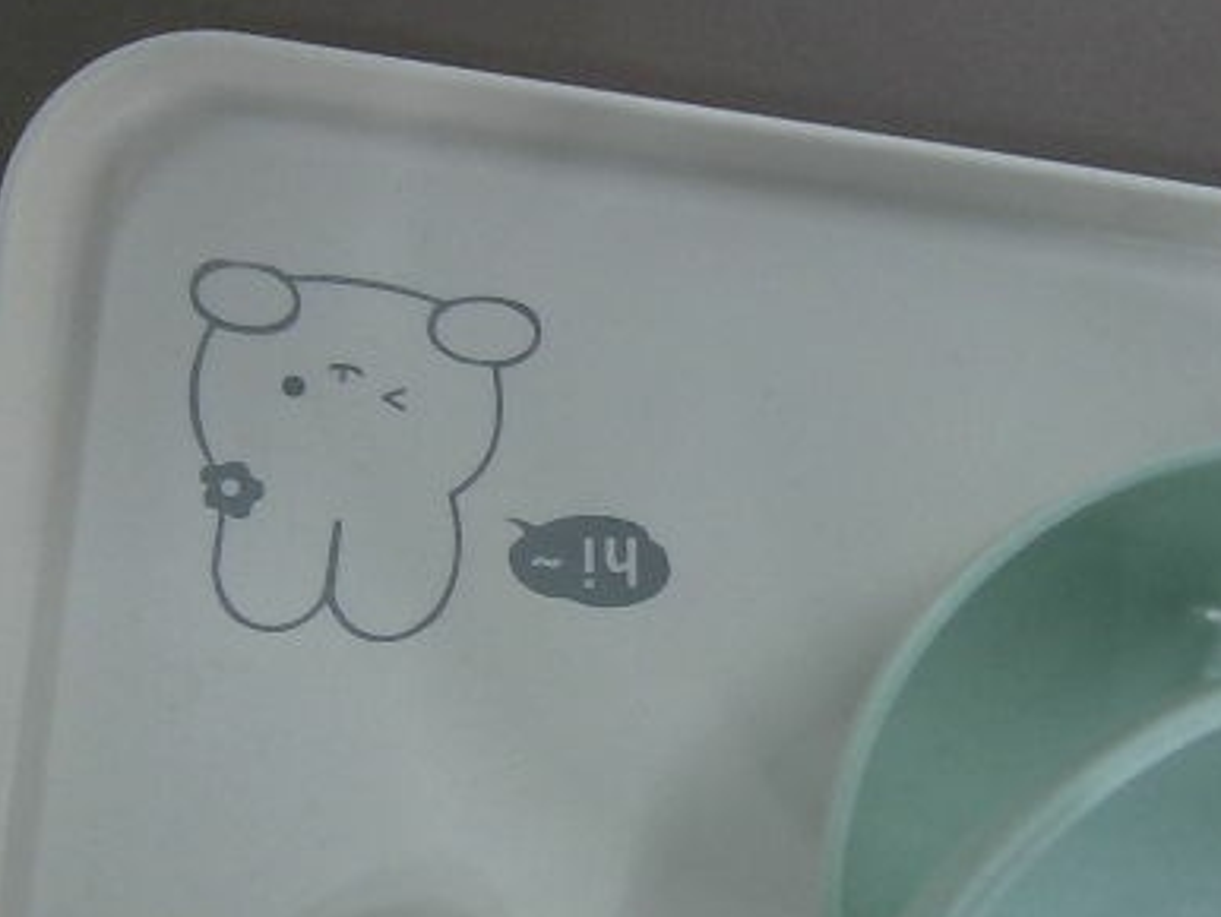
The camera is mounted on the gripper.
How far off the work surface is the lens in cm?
roughly 26.1 cm
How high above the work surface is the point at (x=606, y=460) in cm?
roughly 0.0 cm
